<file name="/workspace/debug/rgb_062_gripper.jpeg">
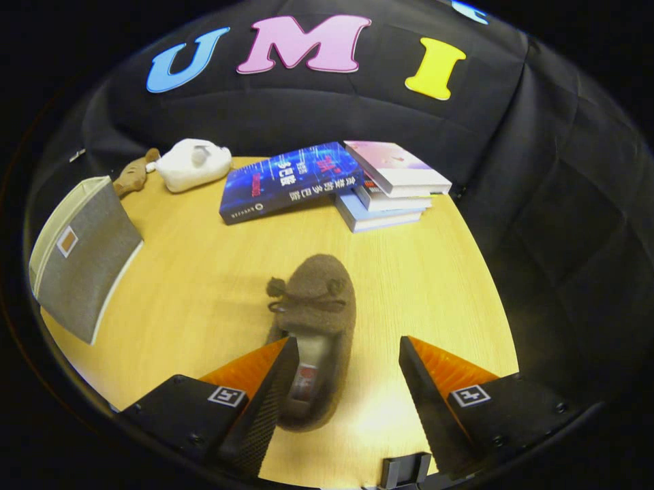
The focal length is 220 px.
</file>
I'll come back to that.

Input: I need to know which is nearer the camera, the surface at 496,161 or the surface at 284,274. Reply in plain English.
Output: Going with the surface at 284,274.
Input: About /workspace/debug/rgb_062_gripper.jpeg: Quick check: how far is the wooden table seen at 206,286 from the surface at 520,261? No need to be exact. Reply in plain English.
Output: It comes to 36 inches.
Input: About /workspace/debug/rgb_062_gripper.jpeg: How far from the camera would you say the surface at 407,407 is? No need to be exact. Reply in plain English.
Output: That's 7 inches.
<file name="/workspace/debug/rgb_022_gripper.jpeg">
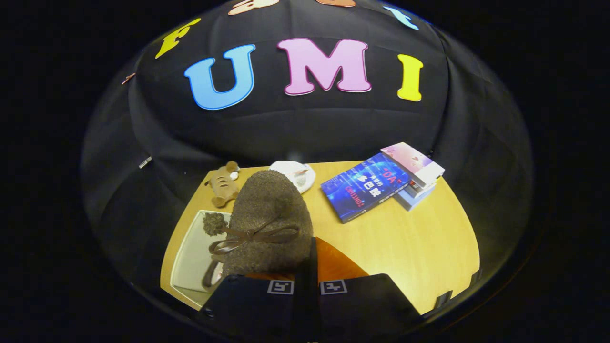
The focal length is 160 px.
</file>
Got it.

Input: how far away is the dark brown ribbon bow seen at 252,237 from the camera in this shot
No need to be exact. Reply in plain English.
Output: Maybe 4 inches.
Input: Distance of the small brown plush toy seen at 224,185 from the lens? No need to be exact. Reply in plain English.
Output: The camera is 21 inches from the small brown plush toy seen at 224,185.
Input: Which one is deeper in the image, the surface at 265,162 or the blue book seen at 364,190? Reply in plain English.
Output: The surface at 265,162 is further away.
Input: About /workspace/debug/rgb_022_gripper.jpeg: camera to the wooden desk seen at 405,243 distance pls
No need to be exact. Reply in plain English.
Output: About 14 inches.
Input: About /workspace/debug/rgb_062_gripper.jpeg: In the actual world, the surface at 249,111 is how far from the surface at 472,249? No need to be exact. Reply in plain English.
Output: They're about 29 inches apart.
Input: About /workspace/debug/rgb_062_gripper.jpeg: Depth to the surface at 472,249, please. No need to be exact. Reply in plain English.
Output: The surface at 472,249 sits about 16 inches away.
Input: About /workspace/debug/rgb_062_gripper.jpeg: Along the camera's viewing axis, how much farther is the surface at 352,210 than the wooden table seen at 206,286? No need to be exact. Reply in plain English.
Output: My estimate is 4 inches.
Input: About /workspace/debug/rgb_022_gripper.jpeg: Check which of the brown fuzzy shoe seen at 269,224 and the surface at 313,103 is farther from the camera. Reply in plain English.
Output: The surface at 313,103, it's more distant.
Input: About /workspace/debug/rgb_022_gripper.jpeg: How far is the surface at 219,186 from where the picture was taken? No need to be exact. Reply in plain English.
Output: 21 inches, roughly.
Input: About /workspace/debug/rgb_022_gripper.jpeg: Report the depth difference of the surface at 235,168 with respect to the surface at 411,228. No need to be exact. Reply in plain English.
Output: 10 inches farther.
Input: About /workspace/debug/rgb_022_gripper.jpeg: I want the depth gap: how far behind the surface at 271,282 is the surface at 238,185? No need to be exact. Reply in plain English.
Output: 22 inches more distance.
